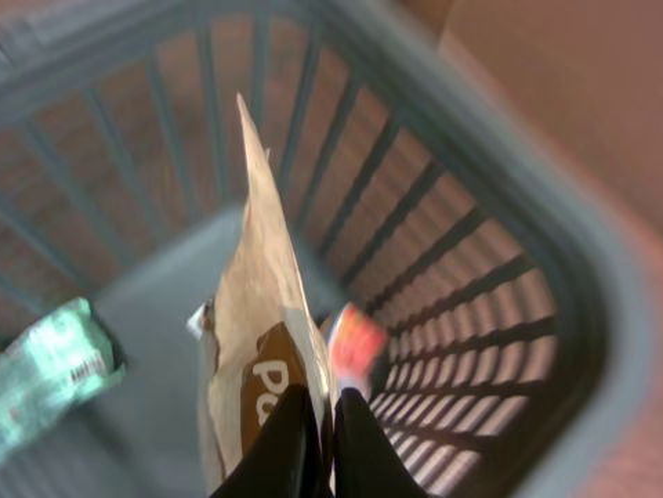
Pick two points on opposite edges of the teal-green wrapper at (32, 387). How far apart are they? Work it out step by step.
True size ≈ 6.8 cm
Opposite edges: (6, 350), (56, 421)
Apparent size = √((56 - 6)² + (421 - 350)²) = 87 px
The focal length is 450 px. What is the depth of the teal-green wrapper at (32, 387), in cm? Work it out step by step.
Depth = focal length × true size / apparent size = 450 × 6.8 / 87 = 35.2 cm
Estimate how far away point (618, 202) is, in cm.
57.5
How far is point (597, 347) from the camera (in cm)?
19.5
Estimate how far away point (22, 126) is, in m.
0.226
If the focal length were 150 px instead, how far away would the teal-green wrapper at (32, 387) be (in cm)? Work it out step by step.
Depth = focal length × true size / apparent size = 150 × 6.8 / 87 = 11.7 cm
